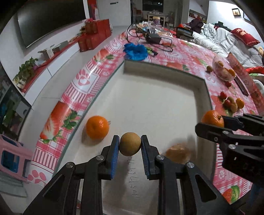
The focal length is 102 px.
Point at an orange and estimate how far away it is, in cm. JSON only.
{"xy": [97, 127], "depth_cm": 13.1}
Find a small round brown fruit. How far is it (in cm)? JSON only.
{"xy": [130, 144], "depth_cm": 10.1}
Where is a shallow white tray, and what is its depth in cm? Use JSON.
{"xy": [162, 71], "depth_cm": 21.5}
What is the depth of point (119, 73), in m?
0.223
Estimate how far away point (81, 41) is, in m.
1.488
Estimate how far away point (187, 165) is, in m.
0.062
